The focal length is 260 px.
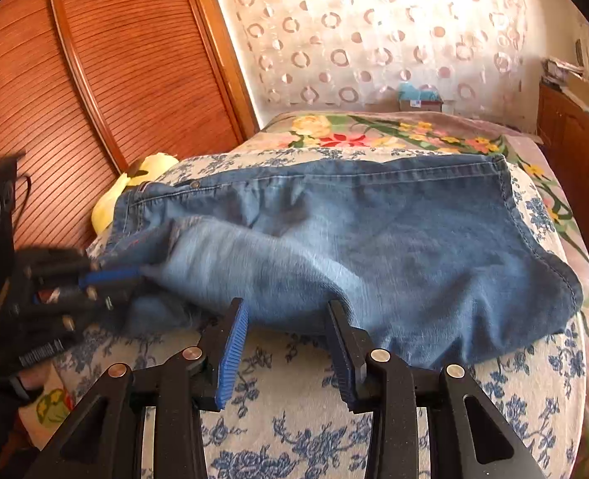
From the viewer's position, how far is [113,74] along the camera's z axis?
0.624m

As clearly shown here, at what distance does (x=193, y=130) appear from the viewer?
3.443ft

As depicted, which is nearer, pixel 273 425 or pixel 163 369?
pixel 163 369

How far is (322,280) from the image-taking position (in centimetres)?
12.6

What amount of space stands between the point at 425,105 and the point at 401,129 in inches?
27.84

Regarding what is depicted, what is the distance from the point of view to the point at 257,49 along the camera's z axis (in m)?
1.733

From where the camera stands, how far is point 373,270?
7.79 inches

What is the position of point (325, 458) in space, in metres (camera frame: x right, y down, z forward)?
(0.020, 0.132, 0.112)

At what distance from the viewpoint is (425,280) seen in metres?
0.175

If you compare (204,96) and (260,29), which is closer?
(204,96)

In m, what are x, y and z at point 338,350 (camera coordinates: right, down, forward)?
(0.016, 0.040, 0.087)

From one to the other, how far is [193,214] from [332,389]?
0.250 m

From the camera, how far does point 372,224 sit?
0.790 ft

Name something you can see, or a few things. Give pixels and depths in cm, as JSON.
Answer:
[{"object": "slatted wooden door", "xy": [104, 67], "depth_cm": 57.7}, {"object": "jeans", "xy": [375, 233], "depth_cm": 23.1}]

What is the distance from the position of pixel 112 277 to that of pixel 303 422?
15.4cm

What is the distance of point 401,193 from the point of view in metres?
0.250

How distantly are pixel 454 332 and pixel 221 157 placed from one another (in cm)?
47.6
